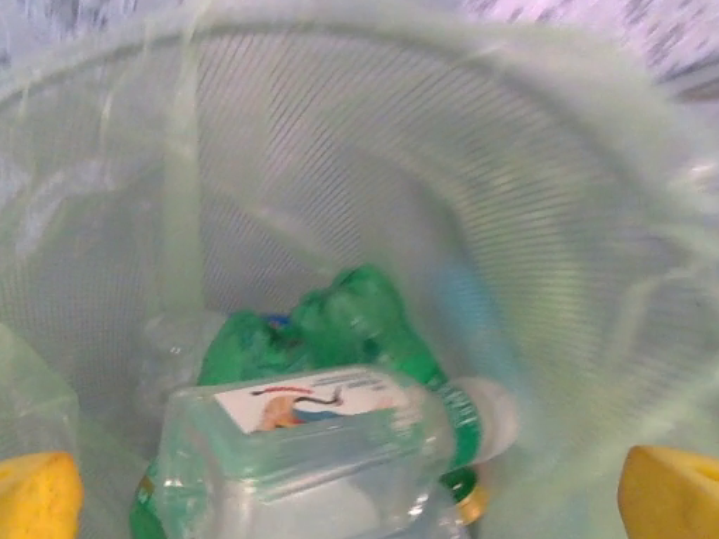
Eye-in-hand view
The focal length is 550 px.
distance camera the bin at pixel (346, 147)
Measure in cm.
24.2 centimetres.
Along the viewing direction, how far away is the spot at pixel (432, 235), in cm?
26.7 centimetres.
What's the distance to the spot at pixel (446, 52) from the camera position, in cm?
19.3 centimetres.
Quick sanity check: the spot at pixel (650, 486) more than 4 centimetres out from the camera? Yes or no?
Yes.
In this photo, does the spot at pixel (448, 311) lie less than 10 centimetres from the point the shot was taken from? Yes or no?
No.
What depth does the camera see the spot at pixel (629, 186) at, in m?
0.150 metres.
